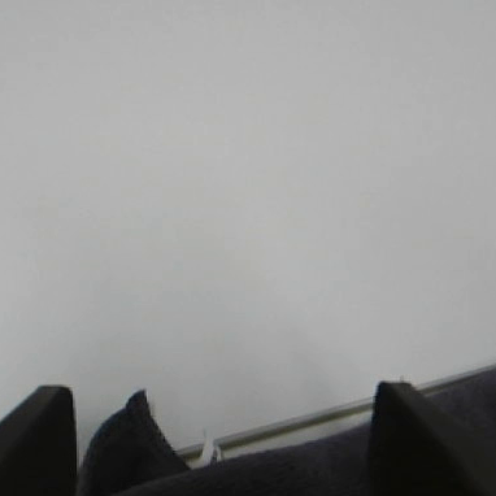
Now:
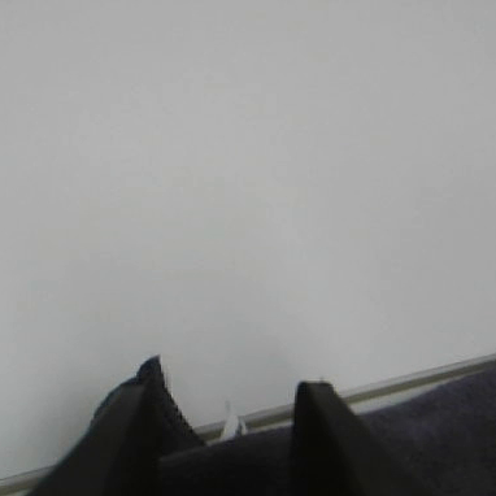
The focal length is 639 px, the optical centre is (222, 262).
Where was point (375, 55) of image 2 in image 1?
[345, 87]
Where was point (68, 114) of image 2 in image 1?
[60, 148]
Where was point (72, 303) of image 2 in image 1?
[67, 330]
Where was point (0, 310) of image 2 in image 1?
[2, 338]
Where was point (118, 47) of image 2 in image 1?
[106, 80]
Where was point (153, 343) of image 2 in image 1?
[143, 362]
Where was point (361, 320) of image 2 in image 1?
[326, 343]
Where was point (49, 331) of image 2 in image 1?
[47, 357]
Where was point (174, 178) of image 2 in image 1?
[159, 210]
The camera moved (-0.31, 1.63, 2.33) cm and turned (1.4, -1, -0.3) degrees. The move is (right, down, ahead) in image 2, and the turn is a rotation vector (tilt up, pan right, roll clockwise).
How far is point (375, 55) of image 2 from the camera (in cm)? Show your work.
In image 1: (345, 87)
Lens distortion: small
Corrected for the turn = (345, 87) rotated by (-1.4, 1, 0.3) degrees = (357, 104)
Shift in y = 104 − 55 = 49 px
Pixels from centre = 104 − 262 = -158 px
Depth = (focal length × move down − pixels from centre × move ahead) ÷ shift = (639 × 1.63 − (-158) × 2.33) ÷ 49 = (1041.57 − (-368.14)) ÷ 49 = 1409.71 ÷ 49 = 28.8 cm
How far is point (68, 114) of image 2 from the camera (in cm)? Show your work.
In image 1: (60, 148)
Lens distortion: small
Corrected for the turn = (60, 148) rotated by (-1.4, 1, 0.3) degrees = (73, 164)
Shift in y = 164 − 114 = 50 px
Pixels from centre = 164 − 262 = -98 px
Depth = (focal length × move down − pixels from centre × move ahead) ÷ shift = (639 × 1.63 − (-98) × 2.33) ÷ 50 = (1041.57 − (-228.34)) ÷ 50 = 1269.91 ÷ 50 = 25.4 cm
